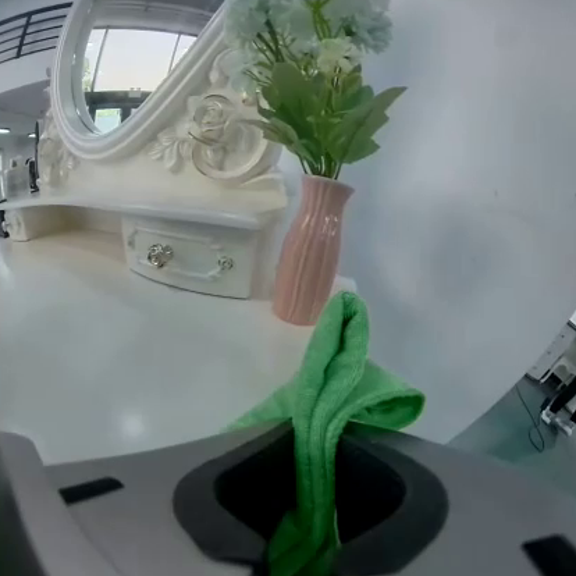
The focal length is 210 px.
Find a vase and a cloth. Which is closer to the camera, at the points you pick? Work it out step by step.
Vase: pixel (308, 251), depth ≈ 16.6 cm
Cloth: pixel (337, 381), depth ≈ 9.5 cm
Comparison: 9.5 < 16.6
Answer: cloth
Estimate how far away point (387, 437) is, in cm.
7.9
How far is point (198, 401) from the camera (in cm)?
12.1
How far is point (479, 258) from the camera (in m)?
0.27
